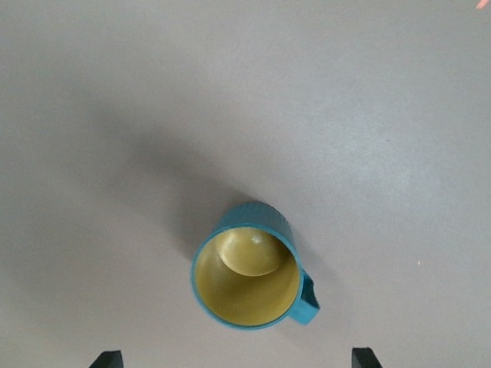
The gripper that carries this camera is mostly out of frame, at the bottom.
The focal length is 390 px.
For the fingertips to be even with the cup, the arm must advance 6.6 inches.
